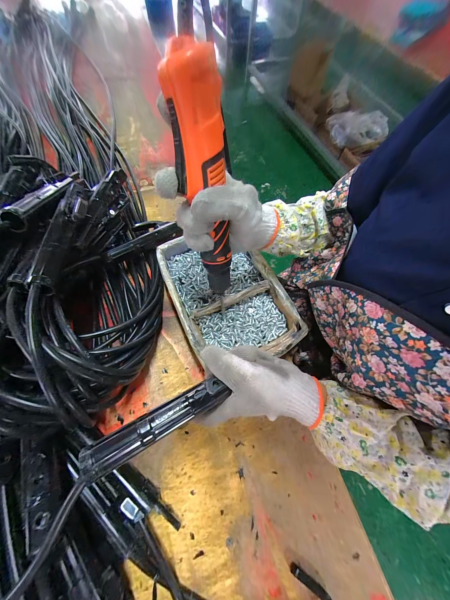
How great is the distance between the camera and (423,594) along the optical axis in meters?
0.751

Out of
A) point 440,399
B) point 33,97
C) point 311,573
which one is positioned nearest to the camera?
point 440,399

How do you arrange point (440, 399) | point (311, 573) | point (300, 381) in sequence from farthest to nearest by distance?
point (311, 573), point (300, 381), point (440, 399)

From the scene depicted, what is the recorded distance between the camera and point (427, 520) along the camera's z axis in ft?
0.651

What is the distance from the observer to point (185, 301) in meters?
0.359

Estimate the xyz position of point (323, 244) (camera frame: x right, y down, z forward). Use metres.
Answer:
(0.161, -0.091, 0.330)

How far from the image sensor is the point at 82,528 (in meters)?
0.232

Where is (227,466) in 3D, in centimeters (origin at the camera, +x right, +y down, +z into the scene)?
(0.3, 23.9, 28.9)

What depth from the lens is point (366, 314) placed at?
0.196 m

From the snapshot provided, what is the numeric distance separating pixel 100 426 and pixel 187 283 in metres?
0.256

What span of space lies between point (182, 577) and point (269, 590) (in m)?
0.105

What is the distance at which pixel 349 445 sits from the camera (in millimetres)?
209

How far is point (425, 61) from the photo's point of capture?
86.8cm

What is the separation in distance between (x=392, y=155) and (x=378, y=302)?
6.30 inches

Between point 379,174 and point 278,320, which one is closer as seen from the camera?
point 379,174

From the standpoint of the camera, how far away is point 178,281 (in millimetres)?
374

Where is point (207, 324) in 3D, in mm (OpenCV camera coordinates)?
(-30, 41, 342)

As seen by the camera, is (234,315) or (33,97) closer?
(234,315)

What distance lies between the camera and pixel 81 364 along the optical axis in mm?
225

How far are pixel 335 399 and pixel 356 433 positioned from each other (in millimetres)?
35

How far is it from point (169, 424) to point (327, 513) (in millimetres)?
260

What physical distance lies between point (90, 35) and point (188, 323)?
1.062 meters

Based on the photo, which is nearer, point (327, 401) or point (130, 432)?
point (130, 432)
